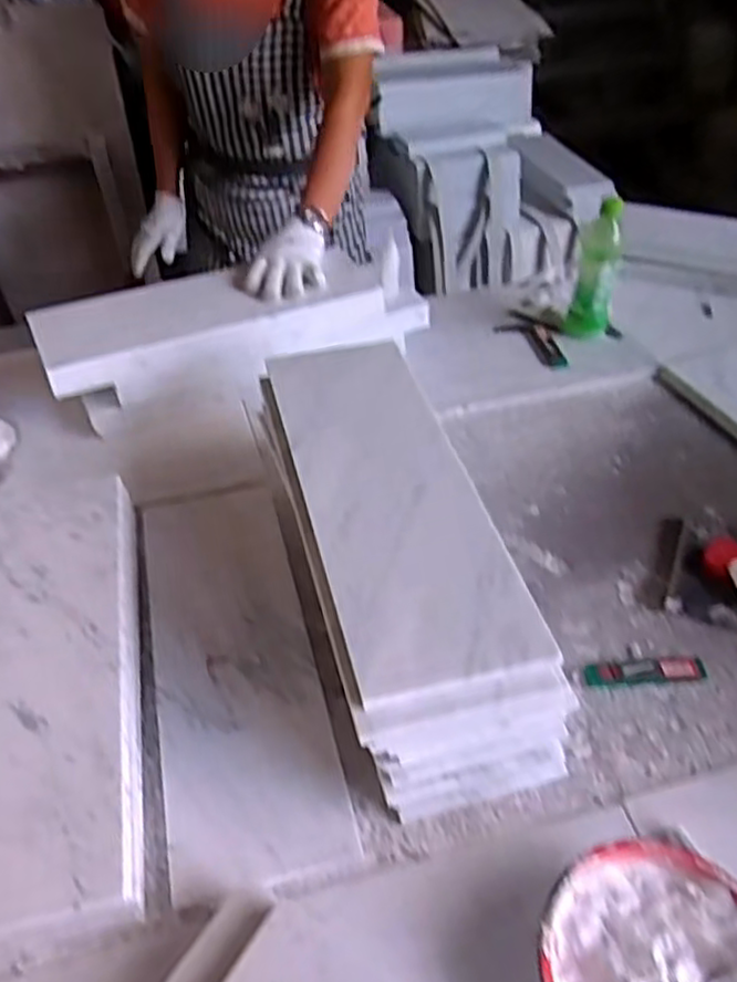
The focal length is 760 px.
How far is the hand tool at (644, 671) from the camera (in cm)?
73.1
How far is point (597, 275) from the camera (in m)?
1.097
